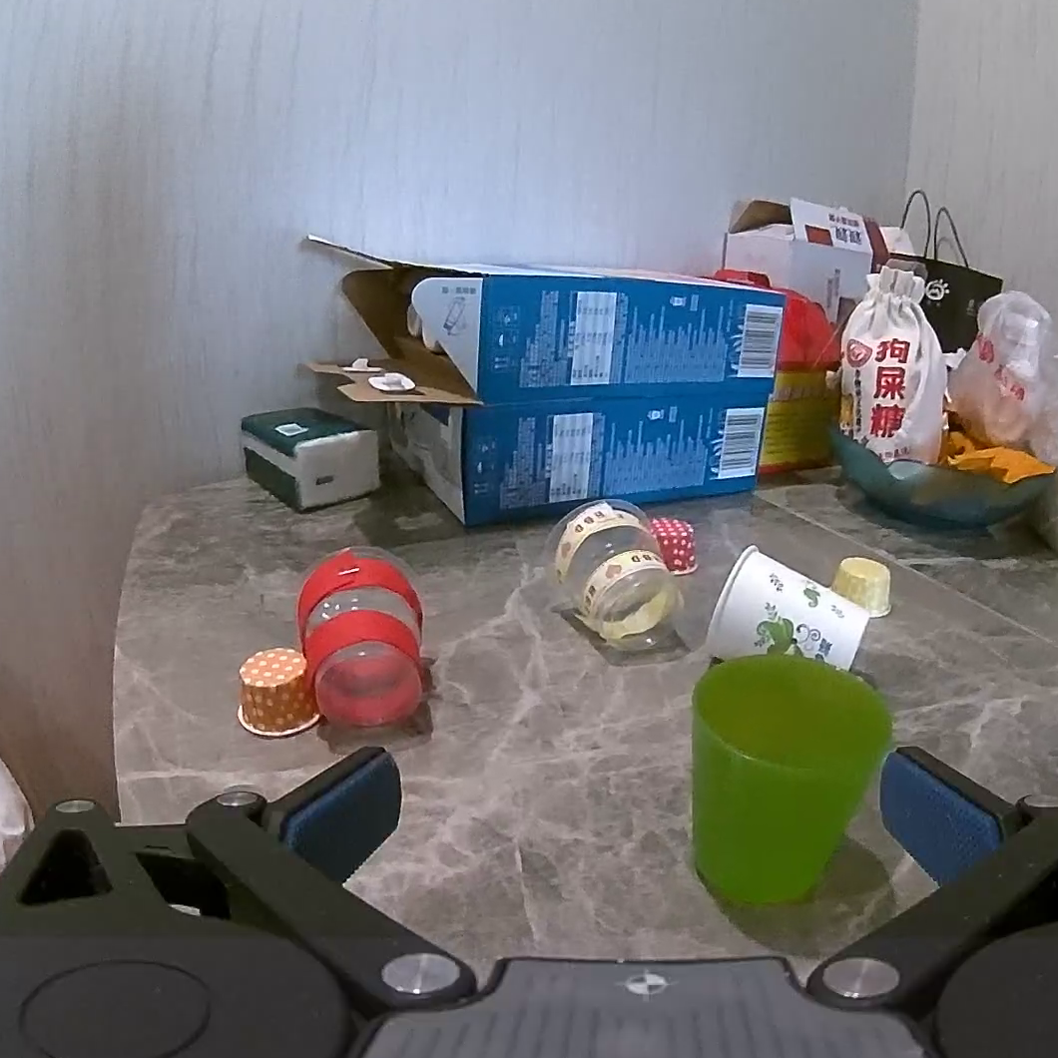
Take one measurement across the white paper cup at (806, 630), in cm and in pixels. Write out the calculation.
Real size: about 8.1 cm
Endpoints: (720, 596), (857, 651)
Apparent size = sqrt((857 - 720)^2 + (651 - 596)^2) = 148 px
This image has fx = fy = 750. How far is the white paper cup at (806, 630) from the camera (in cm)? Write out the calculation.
Distance from the camera = focal length * real size / apparent size = 750 * 8.1 / 148 = 41.0 cm
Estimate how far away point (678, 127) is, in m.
0.814
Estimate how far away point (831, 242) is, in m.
0.870
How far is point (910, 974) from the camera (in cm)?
5.9
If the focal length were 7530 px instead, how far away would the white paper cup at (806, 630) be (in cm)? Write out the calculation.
Distance from the camera = focal length * real size / apparent size = 7530 * 8.1 / 148 = 412.1 cm
